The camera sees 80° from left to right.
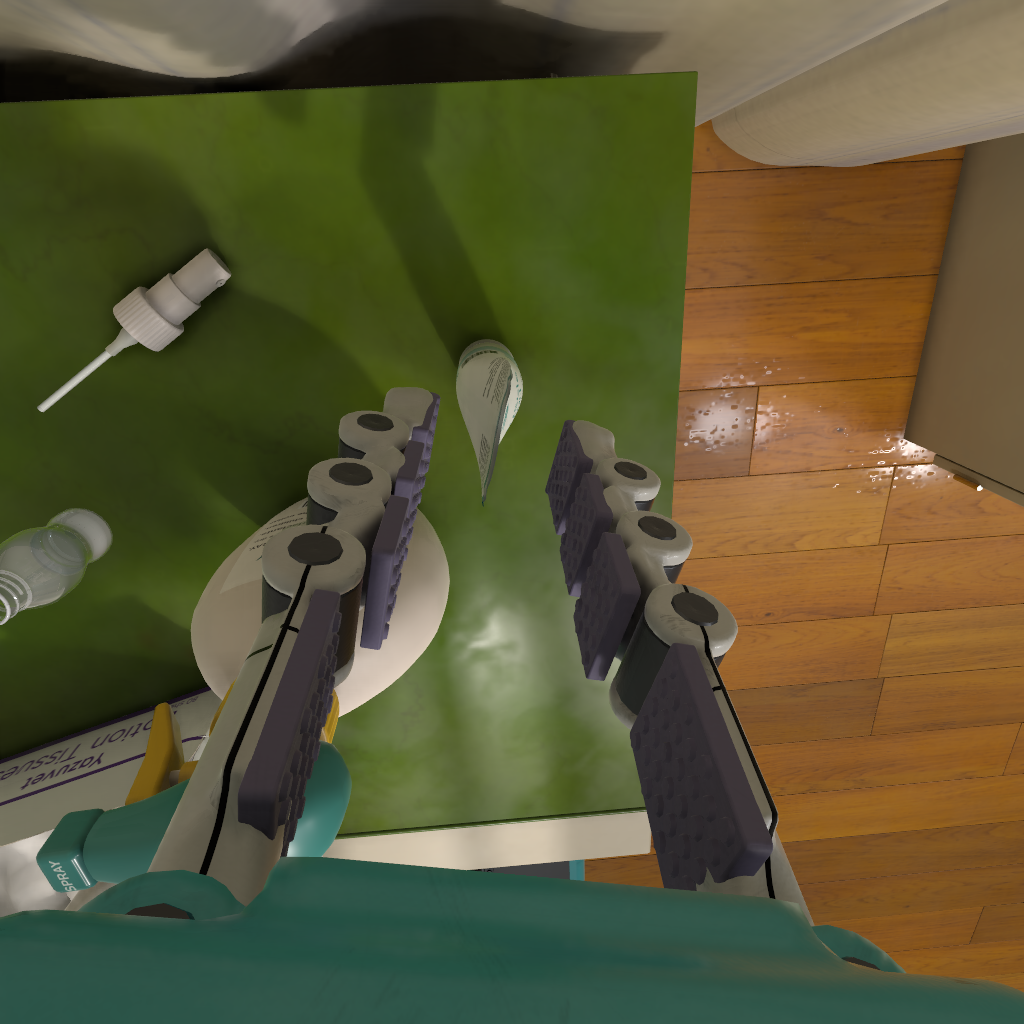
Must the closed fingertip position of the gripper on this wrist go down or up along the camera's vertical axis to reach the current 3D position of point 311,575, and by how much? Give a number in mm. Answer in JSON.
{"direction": "down", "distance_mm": 17}

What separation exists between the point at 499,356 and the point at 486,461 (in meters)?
0.043

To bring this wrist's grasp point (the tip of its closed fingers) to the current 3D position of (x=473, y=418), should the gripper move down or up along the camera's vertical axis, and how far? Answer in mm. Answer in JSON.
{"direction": "up", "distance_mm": 23}

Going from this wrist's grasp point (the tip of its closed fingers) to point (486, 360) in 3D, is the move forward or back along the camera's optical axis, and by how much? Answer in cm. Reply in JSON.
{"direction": "forward", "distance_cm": 5.9}

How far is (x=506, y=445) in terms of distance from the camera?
11.34 inches

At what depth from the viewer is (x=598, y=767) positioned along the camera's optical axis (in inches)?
14.69

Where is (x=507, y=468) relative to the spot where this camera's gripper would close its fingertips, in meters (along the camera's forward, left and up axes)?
(0.143, -0.002, 0.012)

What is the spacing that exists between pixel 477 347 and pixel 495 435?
93 mm

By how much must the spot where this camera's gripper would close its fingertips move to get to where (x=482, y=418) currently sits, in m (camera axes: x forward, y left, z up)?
(0.046, 0.005, 0.021)

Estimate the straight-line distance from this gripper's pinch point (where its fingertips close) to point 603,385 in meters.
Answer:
0.146

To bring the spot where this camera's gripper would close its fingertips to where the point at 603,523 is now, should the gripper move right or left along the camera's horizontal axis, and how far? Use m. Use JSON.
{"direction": "right", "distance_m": 0.022}

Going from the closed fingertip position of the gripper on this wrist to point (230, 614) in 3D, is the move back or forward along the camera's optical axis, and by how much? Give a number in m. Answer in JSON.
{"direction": "forward", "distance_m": 0.048}

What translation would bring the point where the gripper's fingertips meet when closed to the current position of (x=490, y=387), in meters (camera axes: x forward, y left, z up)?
(0.042, 0.003, 0.030)

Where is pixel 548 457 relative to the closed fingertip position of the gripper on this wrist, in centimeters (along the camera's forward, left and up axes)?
(14.2, -2.1, 1.8)

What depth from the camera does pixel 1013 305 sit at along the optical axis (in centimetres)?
73.7

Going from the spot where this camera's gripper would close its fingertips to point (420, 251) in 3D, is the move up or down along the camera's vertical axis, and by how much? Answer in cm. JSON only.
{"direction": "up", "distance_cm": 9.9}

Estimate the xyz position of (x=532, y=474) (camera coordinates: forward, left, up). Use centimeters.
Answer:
(29.5, -1.0, 1.8)

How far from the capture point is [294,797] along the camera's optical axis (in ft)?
0.227

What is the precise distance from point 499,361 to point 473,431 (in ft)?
0.084

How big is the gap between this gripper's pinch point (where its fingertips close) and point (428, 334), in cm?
13.9
